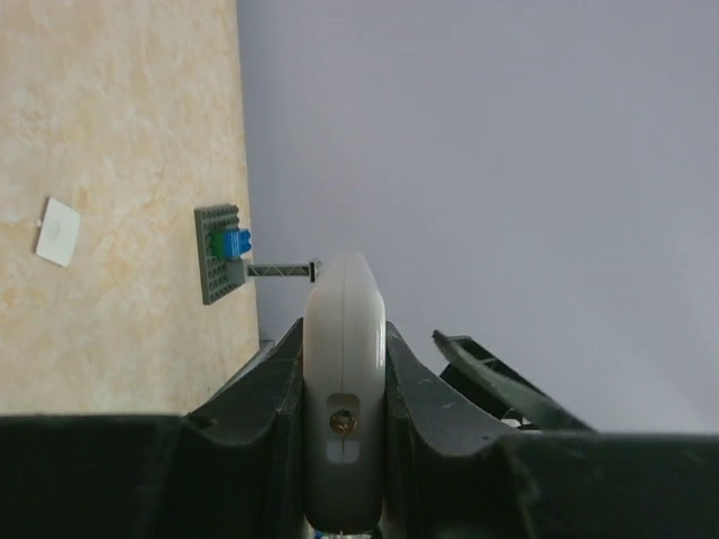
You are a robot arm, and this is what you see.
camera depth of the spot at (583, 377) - 885 mm
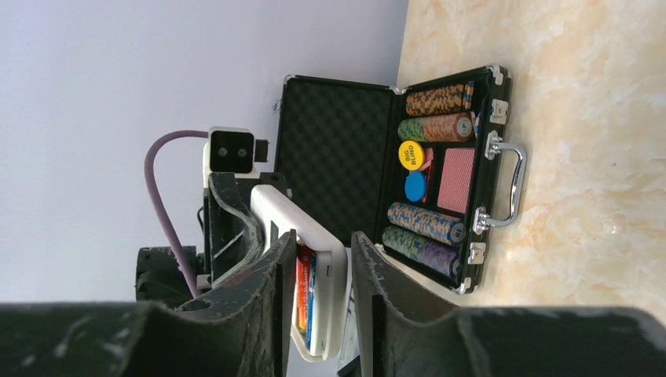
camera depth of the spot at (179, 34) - 582 mm
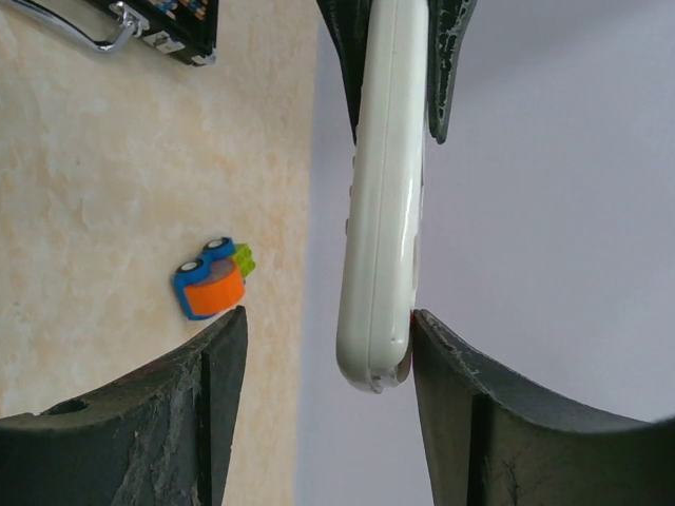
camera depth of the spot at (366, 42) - 134 mm
